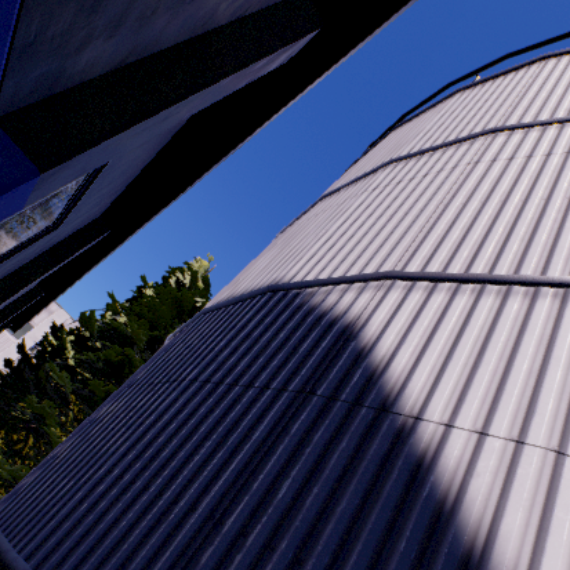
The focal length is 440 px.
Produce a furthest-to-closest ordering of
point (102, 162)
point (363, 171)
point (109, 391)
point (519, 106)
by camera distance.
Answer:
point (109, 391)
point (363, 171)
point (519, 106)
point (102, 162)

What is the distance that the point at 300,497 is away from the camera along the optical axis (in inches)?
88.2

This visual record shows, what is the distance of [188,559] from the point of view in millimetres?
2190

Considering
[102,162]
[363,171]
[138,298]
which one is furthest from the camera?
[138,298]

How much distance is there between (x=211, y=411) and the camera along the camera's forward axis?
3301 mm

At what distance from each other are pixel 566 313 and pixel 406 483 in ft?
4.98

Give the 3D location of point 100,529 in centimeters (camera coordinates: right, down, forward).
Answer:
(-118, 157, 278)

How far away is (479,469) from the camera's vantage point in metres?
1.98

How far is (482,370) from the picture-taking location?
2488mm

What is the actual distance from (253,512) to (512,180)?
3902 mm

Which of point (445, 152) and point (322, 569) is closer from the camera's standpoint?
point (322, 569)

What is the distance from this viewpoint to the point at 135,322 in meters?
17.1

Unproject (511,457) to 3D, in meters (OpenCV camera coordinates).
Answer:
(1.11, 0.84, 1.97)

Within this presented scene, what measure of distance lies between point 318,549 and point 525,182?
3829 millimetres

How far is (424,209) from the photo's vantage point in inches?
180

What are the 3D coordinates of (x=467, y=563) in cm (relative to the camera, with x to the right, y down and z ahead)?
(77, 117, 165)

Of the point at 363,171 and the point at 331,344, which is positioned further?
the point at 363,171

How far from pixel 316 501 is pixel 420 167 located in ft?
15.5

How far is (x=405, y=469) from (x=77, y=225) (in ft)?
43.4

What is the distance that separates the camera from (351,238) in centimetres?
490

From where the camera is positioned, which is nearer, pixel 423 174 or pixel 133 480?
pixel 133 480

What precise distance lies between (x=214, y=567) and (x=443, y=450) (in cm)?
131

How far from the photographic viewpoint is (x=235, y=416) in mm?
3095
